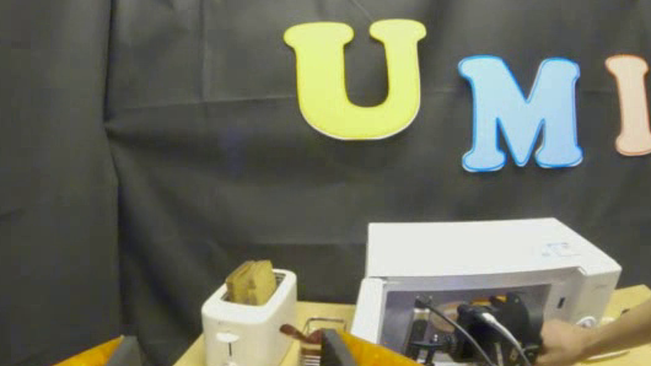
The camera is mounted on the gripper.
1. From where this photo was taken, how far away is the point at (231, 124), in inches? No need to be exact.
Looks like 37 inches.
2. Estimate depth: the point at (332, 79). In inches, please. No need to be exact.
Approximately 37 inches.
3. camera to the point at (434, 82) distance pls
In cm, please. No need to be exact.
It's roughly 94 centimeters from the lens.
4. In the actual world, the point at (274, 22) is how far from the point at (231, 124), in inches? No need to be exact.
The distance is about 13 inches.
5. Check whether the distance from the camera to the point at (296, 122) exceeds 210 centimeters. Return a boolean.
False
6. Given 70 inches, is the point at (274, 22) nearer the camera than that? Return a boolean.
True
